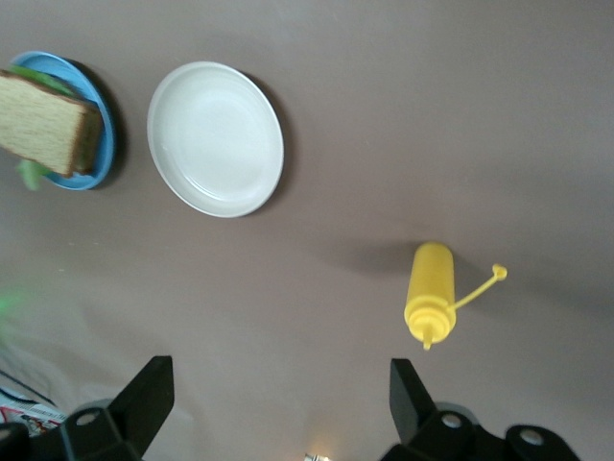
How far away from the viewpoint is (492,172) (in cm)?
41.5

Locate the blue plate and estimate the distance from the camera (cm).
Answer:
(106,145), 56.4 cm

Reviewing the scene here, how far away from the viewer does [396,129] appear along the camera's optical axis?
0.431m

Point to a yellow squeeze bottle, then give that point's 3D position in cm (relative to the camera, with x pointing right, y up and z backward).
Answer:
(430, 289), at (11.9, -5.6, -36.5)

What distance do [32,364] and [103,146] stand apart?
25.86 inches

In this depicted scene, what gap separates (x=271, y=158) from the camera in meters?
0.485

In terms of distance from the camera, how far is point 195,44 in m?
0.472

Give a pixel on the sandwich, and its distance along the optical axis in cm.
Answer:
[43,120], 53.4 cm

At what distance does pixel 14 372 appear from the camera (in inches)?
36.51

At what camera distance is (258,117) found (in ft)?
1.544

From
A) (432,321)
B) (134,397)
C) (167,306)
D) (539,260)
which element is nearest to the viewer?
(134,397)

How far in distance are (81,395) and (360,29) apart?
969 mm

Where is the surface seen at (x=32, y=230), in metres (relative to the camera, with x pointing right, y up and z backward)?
(-0.536, 0.002, -0.710)

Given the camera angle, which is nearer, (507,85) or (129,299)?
(507,85)

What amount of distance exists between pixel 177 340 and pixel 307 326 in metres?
0.274

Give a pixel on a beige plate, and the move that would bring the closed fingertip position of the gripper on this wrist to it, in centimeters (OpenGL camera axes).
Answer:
(215, 138), offset (-11.7, 18.6, -33.9)

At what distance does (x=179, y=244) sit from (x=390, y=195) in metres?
0.349

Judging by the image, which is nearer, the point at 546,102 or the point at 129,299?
the point at 546,102

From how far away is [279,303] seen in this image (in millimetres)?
580

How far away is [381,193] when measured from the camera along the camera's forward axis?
46.5 cm

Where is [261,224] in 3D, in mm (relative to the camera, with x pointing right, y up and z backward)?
(-69, 11, -538)
